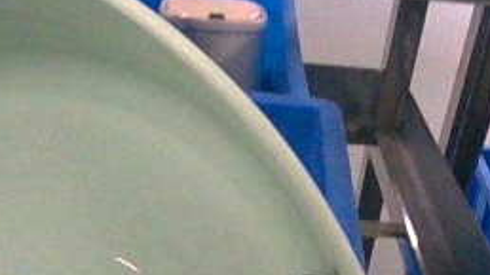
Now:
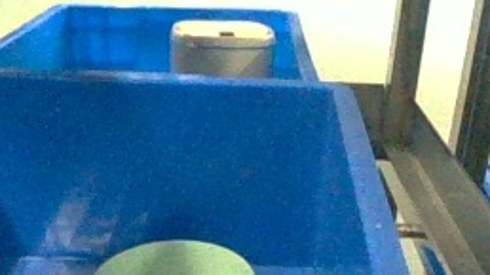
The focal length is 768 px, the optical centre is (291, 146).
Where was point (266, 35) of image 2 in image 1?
[258, 18]
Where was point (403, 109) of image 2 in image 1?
[397, 96]
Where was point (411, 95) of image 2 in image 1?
[405, 84]
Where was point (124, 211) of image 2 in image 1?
hidden
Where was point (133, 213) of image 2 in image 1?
hidden
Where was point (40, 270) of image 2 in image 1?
hidden
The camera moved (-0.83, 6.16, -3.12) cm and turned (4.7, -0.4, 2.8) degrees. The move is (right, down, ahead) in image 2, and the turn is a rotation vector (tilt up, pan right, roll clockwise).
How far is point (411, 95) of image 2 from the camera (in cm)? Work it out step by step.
In image 1: (405, 84)
Lens distortion: small
Without the rotation = (405, 84) rotated by (-4.7, 0.4, -2.8) degrees = (408, 141)
Shift in y = 141 − 95 = 46 px
Pixels from centre = 141 − 146 = -5 px
Depth = (focal length × move down − pixels from centre × move ahead) ÷ shift = (768 × 6.16 − (-5) × (-3.12)) ÷ 46 = (4730.88 − 15.6) ÷ 46 = 4715.28 ÷ 46 = 102.5 cm
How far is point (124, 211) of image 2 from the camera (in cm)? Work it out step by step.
In image 1: hidden, so can't triangulate
Depth ≈ 65.7 cm
